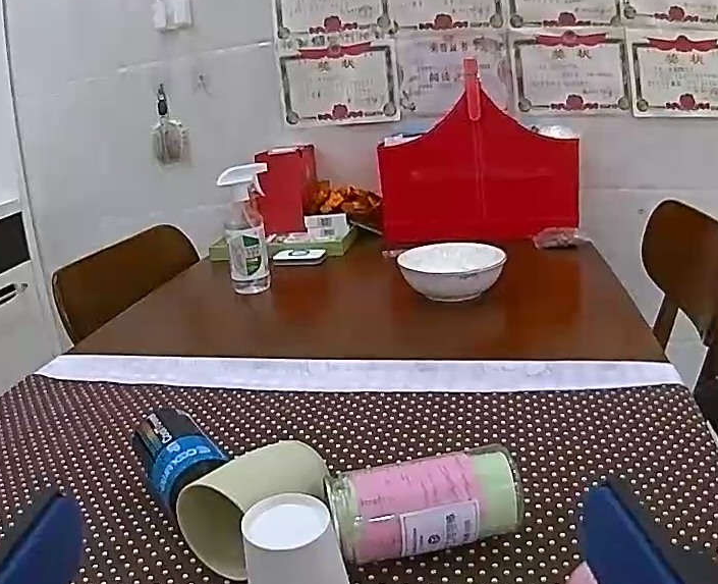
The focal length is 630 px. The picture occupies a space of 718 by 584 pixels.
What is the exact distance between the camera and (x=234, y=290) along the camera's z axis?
1084mm

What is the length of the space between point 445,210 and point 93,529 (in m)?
0.970

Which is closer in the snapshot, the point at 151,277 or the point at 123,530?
the point at 123,530

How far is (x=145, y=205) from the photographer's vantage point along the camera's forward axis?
1.618 m

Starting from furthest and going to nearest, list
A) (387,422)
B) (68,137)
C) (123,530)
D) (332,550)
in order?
1. (68,137)
2. (387,422)
3. (123,530)
4. (332,550)

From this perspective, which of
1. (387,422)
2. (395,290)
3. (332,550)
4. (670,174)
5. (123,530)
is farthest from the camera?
(670,174)

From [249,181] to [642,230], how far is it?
93.8 centimetres

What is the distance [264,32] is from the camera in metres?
1.422

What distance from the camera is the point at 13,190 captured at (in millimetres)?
1665

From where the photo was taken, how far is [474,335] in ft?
2.654

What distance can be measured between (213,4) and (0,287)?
0.967 m

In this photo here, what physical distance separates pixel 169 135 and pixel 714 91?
53.58 inches

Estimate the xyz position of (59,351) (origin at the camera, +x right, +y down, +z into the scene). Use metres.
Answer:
(-0.932, 0.179, 1.797)

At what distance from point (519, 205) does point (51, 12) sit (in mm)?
1362

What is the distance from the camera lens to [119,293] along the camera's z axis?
114.7cm

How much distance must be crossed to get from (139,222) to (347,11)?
0.787m

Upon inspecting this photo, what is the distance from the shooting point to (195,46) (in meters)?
1.461

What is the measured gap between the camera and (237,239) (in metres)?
1.040

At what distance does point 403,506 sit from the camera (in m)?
0.401

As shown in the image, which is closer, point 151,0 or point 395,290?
point 395,290

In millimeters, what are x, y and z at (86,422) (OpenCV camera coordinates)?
(-308, 146, 652)

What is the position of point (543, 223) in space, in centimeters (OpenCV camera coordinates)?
(37.7, -14.1, 124.3)

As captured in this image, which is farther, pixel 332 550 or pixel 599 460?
pixel 599 460
